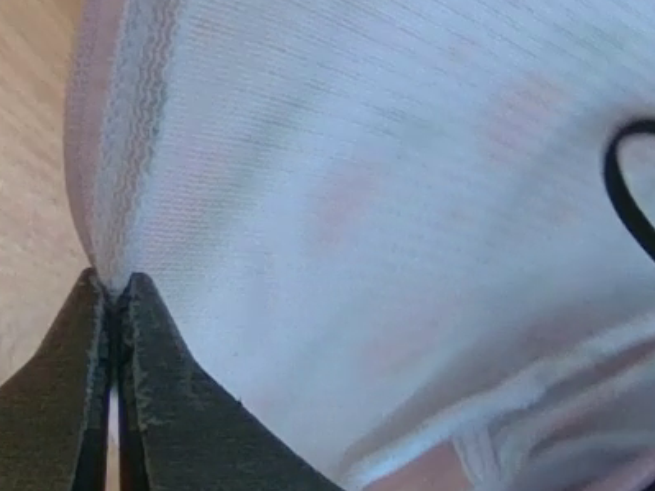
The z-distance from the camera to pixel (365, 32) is 0.221 m.
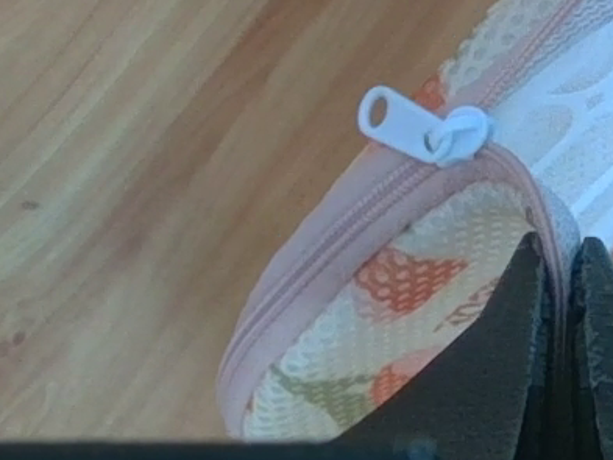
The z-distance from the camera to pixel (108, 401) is 0.323 m.
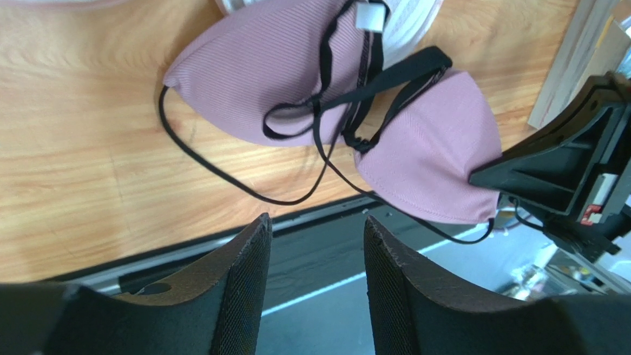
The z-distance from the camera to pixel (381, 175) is 0.317 m.
